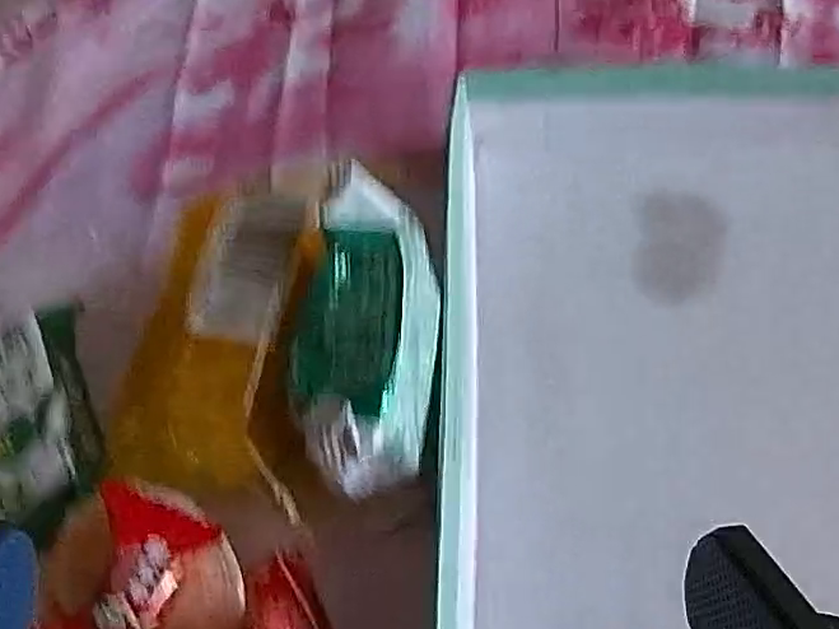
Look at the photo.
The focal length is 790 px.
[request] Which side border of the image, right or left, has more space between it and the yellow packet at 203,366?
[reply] Right.
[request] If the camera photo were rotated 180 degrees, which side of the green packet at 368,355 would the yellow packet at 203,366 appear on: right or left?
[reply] Right.
